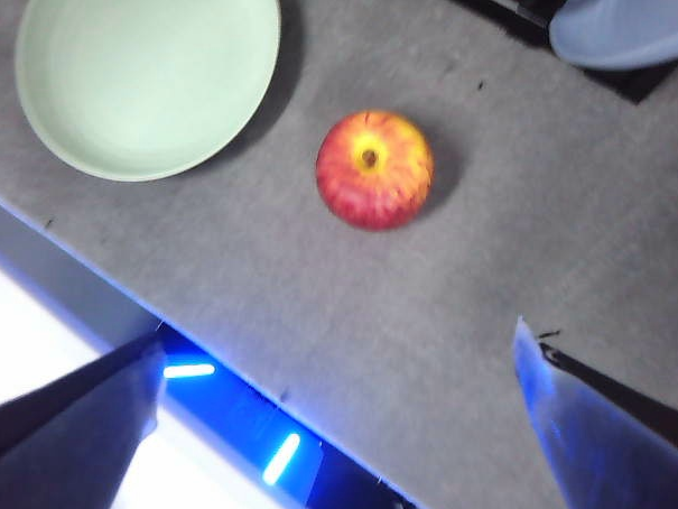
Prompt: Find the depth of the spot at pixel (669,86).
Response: 32.8 centimetres.

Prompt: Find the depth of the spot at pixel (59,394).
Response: 9.3 centimetres.

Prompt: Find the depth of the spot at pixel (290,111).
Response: 36.7 centimetres.

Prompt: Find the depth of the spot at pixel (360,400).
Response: 33.9 centimetres.

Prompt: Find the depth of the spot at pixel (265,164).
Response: 36.6 centimetres.

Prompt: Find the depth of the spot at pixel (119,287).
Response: 37.2 centimetres.

